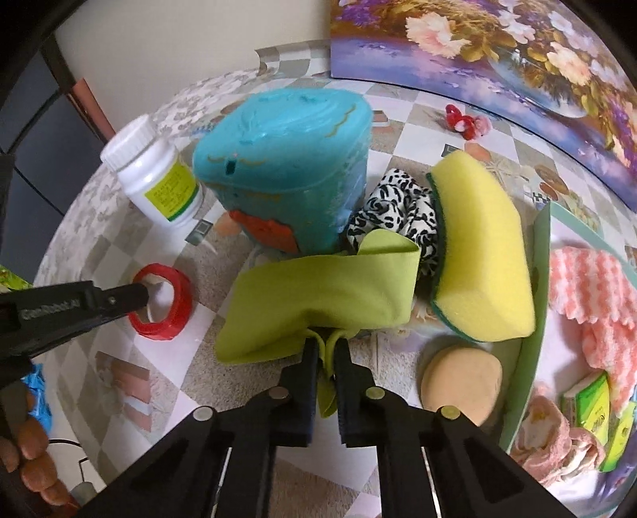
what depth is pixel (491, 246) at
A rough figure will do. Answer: about 9 cm
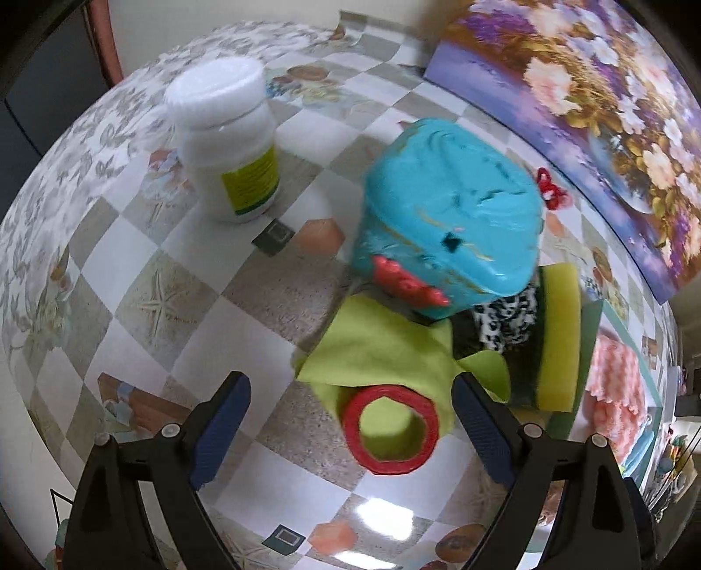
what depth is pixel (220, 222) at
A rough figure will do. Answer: about 17 cm
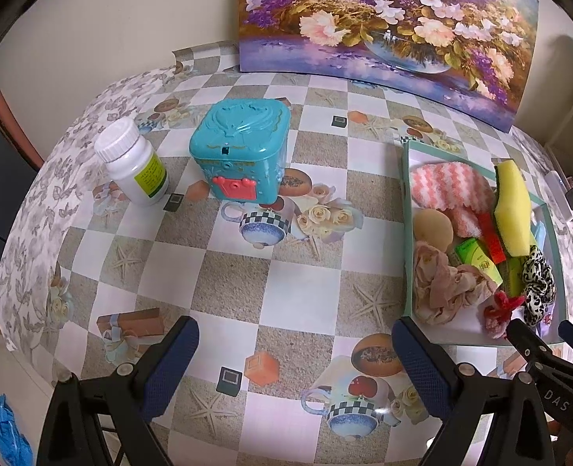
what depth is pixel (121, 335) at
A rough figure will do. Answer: about 19 cm
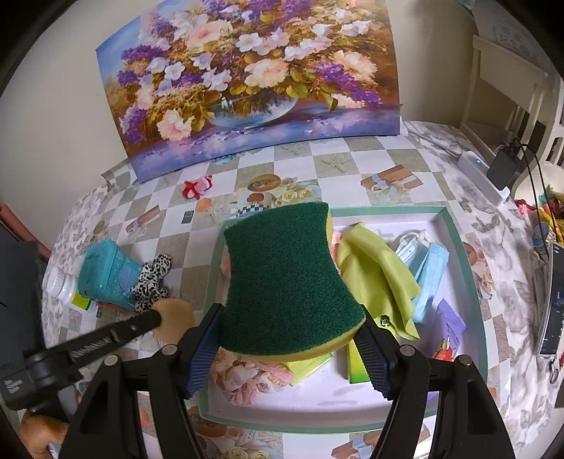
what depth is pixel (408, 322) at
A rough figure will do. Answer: about 15 cm
